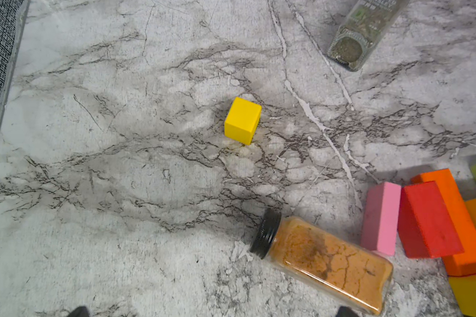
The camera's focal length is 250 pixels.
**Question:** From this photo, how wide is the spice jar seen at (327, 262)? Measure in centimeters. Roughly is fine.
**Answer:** It measures about 4 centimeters.

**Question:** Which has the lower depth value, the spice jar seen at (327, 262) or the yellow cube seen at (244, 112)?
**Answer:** The spice jar.

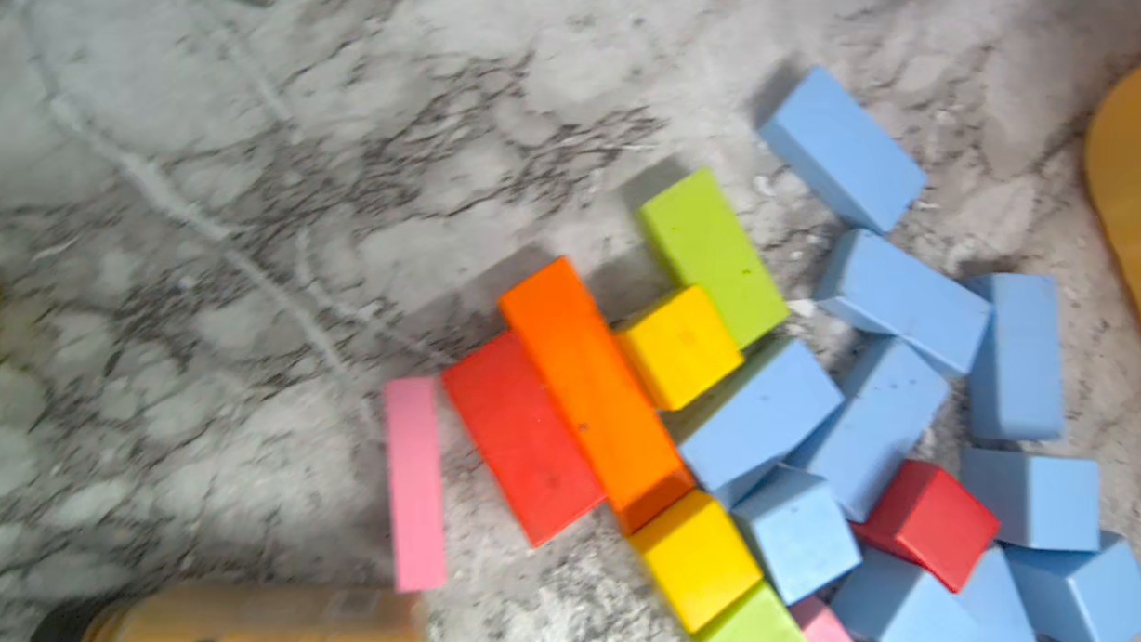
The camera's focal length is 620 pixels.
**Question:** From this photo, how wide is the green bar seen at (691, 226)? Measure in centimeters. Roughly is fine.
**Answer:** It measures about 3 centimeters.

